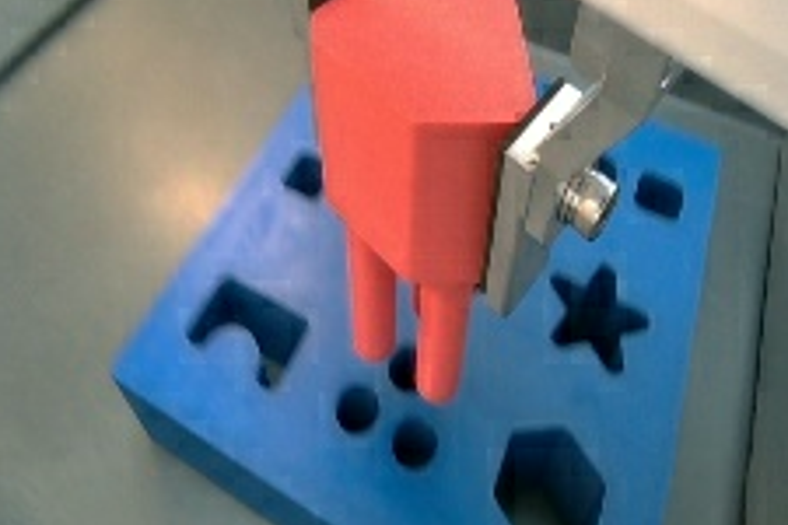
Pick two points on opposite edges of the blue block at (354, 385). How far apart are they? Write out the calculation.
Physical size ≈ 23.9 cm
Edge pixels: (126, 349), (673, 437)
Size in the image = √((673 - 126)² + (437 - 349)²) = 554 px
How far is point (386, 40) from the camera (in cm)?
12.3
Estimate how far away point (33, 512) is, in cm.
26.7
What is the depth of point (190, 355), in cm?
24.6
